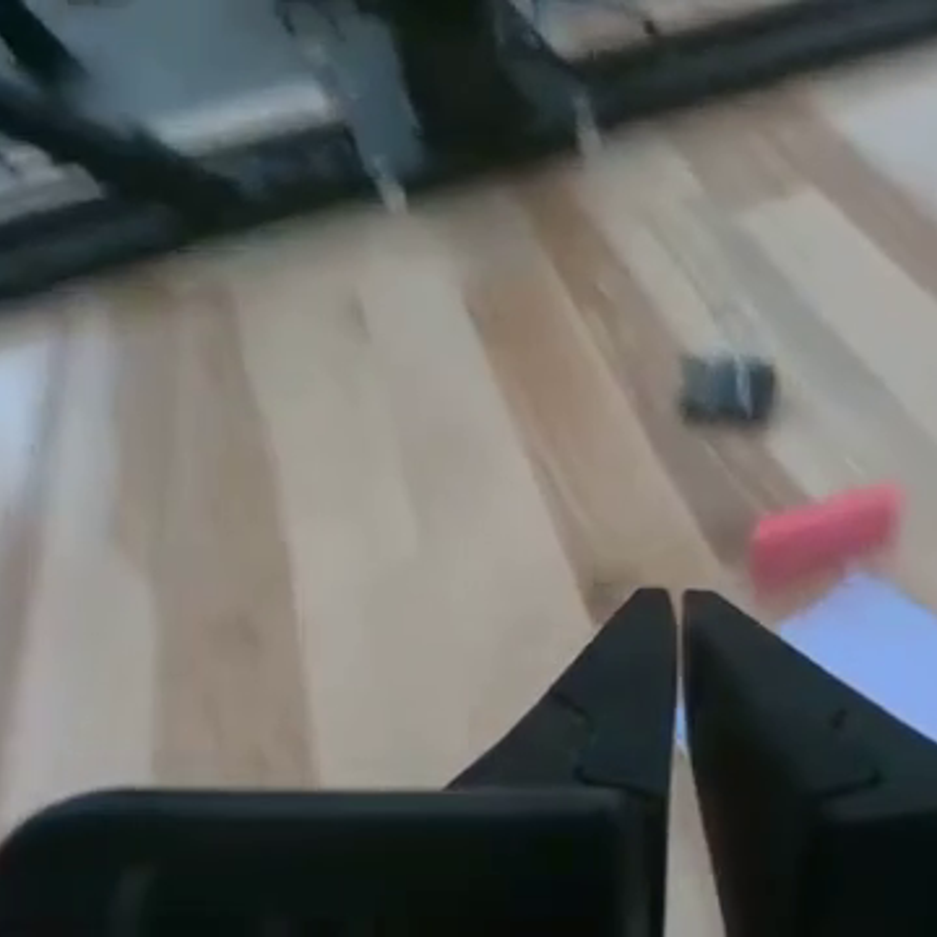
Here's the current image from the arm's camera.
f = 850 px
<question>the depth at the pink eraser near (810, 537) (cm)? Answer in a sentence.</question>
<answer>Relative to the camera, the pink eraser near (810, 537) sits at a depth of 25.0 centimeters.</answer>
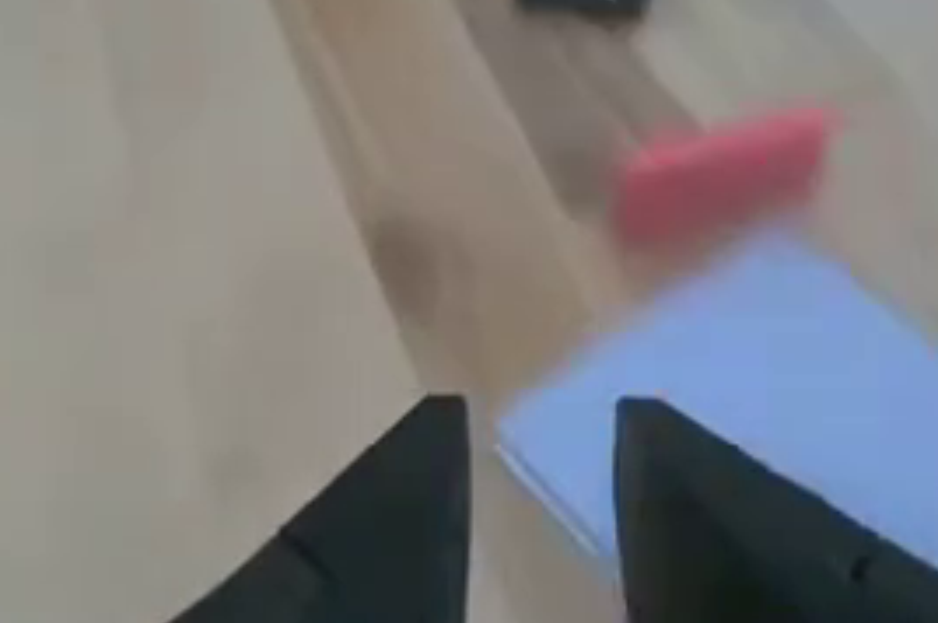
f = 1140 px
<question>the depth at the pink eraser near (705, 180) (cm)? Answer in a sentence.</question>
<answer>Relative to the camera, the pink eraser near (705, 180) sits at a depth of 23.5 centimeters.</answer>
